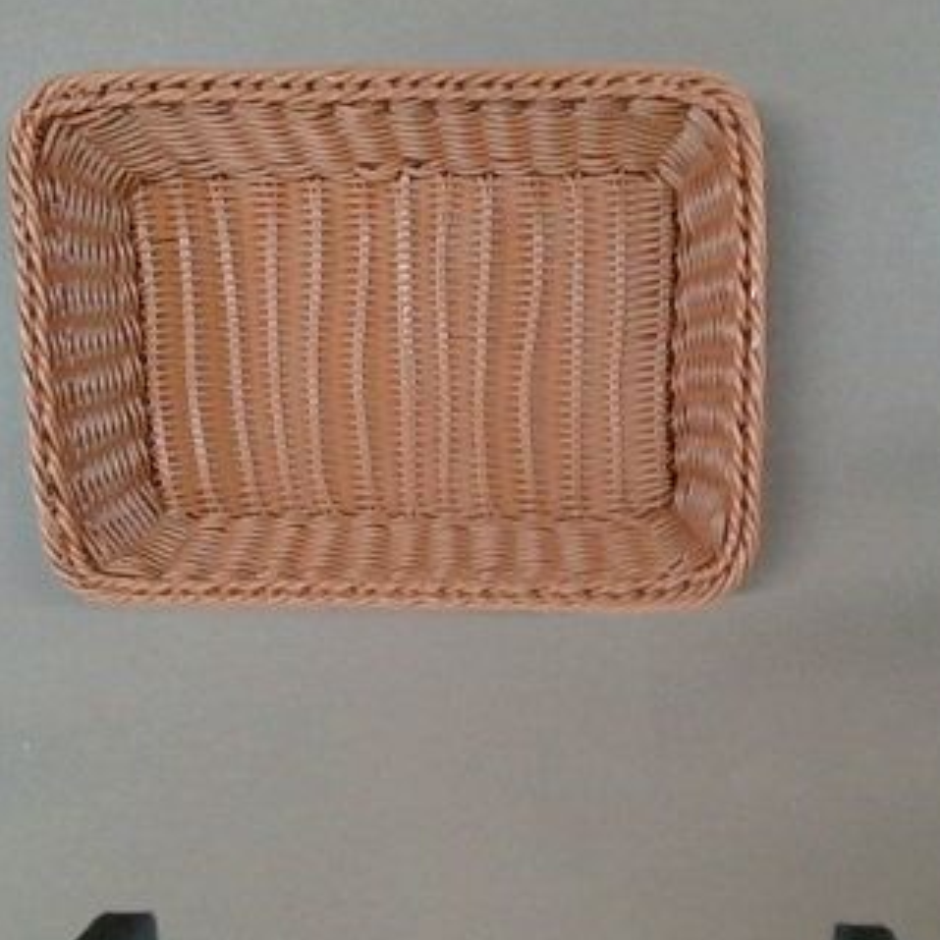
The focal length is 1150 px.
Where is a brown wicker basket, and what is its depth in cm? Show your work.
Position in the image: (63, 278)
Edge pixels: (22, 338), (764, 338)
Size in the image = 764 − 22 = 742 px
Actual size ≈ 34.5 cm
Distance from the camera = focal length × actual size / size in the image = 1150 × 34.5 / 742 = 53.5 cm
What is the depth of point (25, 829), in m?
0.639
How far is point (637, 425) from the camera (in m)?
0.588
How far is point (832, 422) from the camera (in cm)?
59.2
